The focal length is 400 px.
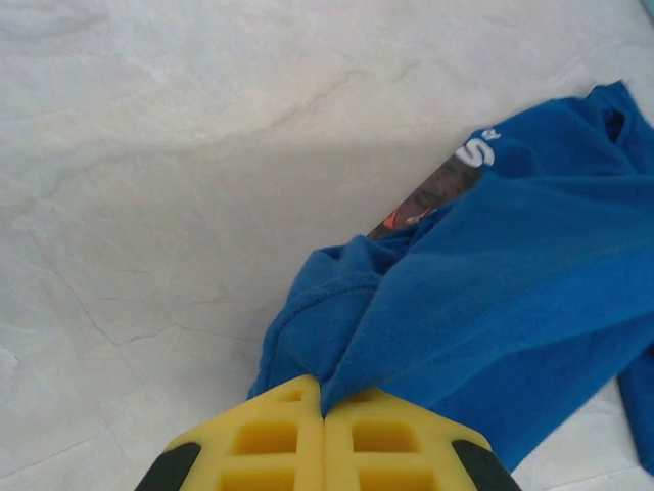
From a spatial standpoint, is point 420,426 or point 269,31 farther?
point 269,31

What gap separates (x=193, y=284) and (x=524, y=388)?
0.224m

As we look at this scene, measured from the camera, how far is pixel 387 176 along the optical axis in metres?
0.319

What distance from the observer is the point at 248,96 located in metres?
0.305

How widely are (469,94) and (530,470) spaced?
313 mm

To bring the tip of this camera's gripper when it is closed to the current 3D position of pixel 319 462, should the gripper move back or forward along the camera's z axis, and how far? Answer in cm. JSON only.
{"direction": "back", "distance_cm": 3.3}

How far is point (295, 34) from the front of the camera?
1.105ft

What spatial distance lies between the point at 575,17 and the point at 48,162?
21.78 inches

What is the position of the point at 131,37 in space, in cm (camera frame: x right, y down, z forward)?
(-14.0, -15.4, 29.3)

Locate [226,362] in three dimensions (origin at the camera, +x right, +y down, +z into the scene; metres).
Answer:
(-0.058, 0.071, 0.244)

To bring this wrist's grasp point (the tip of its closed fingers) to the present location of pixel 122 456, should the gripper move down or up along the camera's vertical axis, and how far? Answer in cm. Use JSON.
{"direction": "down", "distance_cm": 7.8}

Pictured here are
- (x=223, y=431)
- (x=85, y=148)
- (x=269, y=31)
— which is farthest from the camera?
(x=269, y=31)

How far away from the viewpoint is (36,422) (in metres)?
0.209

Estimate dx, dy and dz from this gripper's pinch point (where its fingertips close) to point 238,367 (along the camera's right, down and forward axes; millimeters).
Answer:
(-51, 39, 153)

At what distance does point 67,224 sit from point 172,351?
100 mm

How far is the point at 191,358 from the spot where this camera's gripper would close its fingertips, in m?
0.169

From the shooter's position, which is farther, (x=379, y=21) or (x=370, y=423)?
(x=379, y=21)

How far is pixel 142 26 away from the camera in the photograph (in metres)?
0.298

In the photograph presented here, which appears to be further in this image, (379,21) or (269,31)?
(379,21)

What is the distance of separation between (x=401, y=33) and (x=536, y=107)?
0.145 m

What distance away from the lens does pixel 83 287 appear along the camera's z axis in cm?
23.5

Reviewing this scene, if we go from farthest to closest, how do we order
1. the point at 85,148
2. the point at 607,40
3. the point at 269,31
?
the point at 607,40 > the point at 269,31 > the point at 85,148

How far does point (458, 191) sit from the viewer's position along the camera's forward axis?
30.1cm

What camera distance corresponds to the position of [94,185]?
25.4cm

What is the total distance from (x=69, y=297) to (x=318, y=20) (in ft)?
0.959

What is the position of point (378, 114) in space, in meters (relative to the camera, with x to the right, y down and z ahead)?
(0.048, -0.111, 0.335)

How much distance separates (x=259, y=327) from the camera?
256 millimetres
